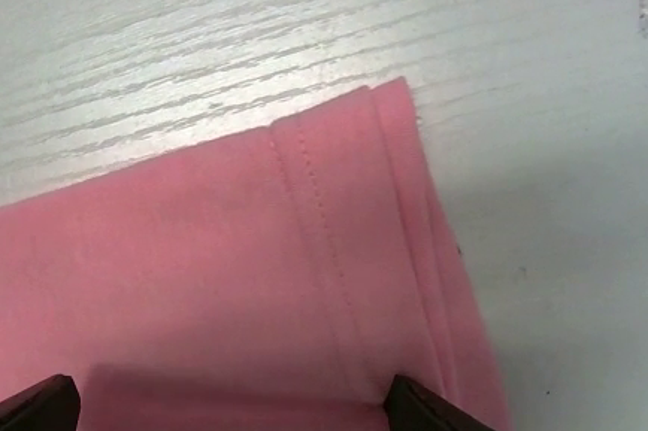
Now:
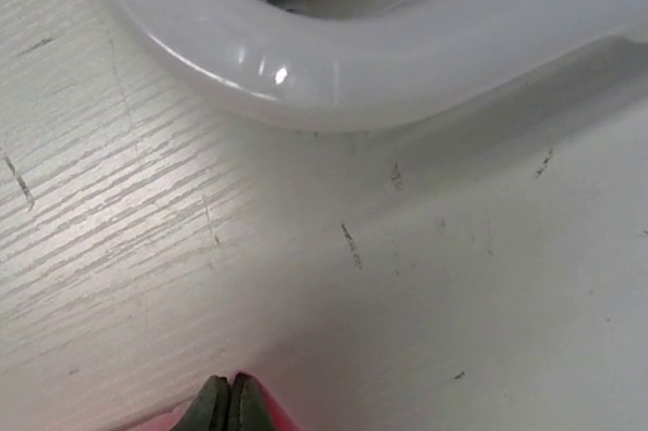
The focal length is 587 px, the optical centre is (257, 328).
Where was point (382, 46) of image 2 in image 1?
out of view
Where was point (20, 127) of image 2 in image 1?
out of view
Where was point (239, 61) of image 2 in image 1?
out of view
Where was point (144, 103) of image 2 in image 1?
out of view
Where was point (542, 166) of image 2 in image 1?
out of view
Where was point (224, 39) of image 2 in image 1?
out of view
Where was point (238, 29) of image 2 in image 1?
out of view
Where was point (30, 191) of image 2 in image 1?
out of view
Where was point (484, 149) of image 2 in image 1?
out of view
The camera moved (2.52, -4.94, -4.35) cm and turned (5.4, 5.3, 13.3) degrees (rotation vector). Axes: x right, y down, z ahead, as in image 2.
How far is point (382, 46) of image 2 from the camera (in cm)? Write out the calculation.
Match in image 1: out of view, so can't triangulate
Depth ≈ 7.5 cm
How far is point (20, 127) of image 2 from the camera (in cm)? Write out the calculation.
Match in image 1: out of view, so can't triangulate
Depth ≈ 17.4 cm
